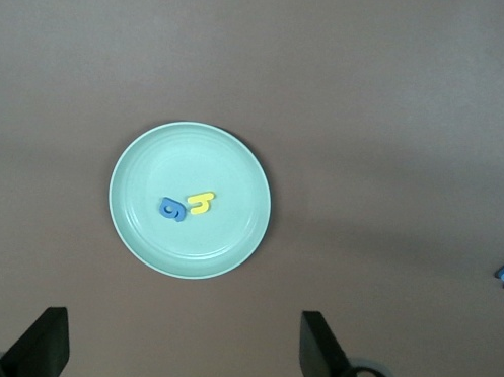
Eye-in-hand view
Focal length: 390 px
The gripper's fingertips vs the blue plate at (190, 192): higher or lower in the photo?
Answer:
Lower
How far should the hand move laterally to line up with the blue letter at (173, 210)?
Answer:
Left: 3.6 cm
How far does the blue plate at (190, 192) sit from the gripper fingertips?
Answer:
33.7 cm
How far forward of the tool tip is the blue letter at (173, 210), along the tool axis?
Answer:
33.5 cm
